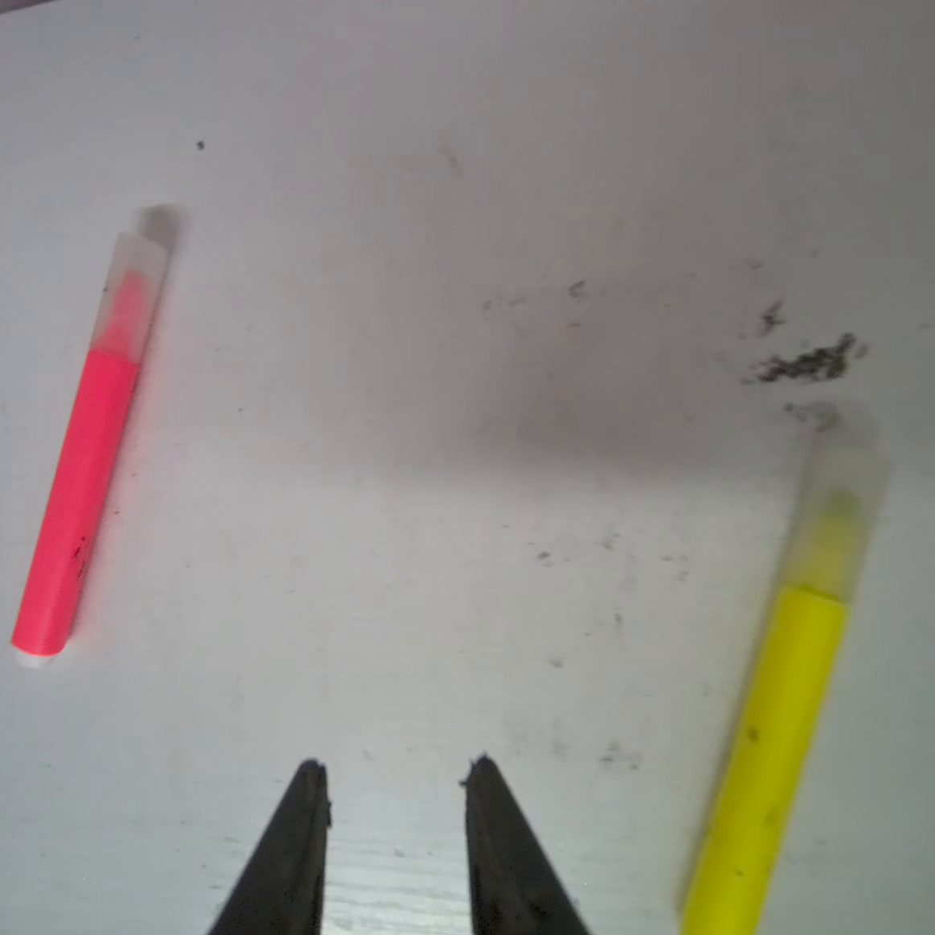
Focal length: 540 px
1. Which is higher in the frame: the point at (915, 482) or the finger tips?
The point at (915, 482).
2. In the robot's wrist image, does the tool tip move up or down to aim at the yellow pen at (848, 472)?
Up.
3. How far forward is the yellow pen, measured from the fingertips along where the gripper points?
Roughly 7.0 cm.
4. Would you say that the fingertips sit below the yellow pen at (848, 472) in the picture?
Yes.
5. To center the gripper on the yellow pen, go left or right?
Right.
